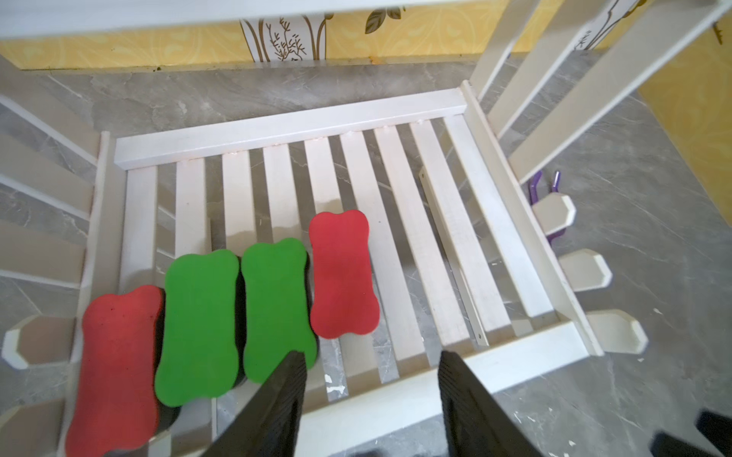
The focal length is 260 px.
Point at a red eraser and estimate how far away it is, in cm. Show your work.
Position in the image: (344, 311)
Opposite edges: (337, 214), (346, 332)
Apparent size = sqrt((346 - 337)**2 + (332 - 214)**2) = 118 px
Actual size ~ 6.6 cm
Distance from the camera = focal length * actual size / apparent size = 260 * 6.6 / 118 = 14.5 cm
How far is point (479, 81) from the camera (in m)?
0.210
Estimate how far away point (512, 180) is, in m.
0.188
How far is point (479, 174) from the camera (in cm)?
20.4
